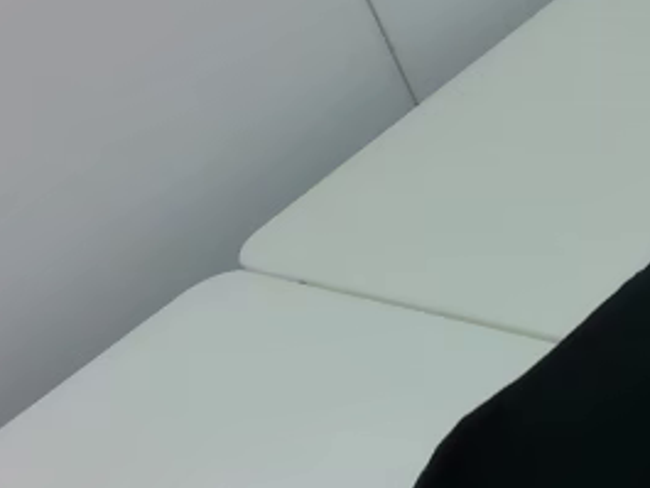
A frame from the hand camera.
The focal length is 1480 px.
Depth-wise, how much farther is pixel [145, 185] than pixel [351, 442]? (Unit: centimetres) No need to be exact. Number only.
27
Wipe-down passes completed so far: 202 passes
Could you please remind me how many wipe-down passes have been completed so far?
So far, 202 wipe-down passes have been completed.
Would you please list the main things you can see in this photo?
Two pale tabletops, a grey surface, a black shape
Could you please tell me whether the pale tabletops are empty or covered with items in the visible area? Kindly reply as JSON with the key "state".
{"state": "empty"}
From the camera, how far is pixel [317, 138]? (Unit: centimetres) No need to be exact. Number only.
91
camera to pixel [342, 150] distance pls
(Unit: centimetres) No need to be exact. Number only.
92
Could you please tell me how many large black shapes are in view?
Just one
